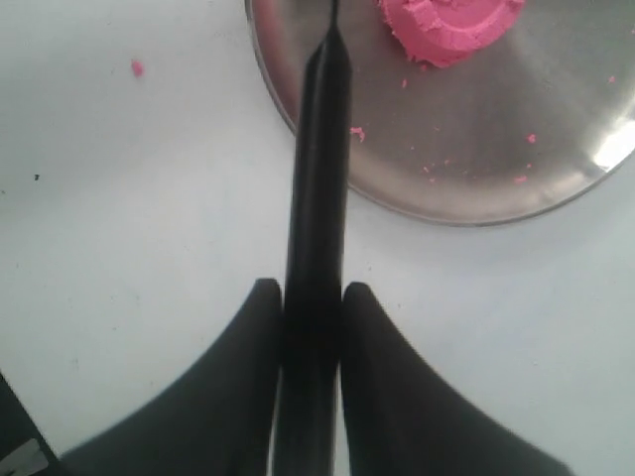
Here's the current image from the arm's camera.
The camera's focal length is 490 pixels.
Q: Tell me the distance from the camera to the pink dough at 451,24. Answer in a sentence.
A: Measured from the camera, the pink dough at 451,24 is 0.270 metres away.
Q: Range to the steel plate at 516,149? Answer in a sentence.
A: From where the picture was taken, the steel plate at 516,149 is about 0.314 metres away.
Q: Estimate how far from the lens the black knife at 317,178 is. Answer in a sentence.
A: The camera's distance to the black knife at 317,178 comes out to 0.122 metres.
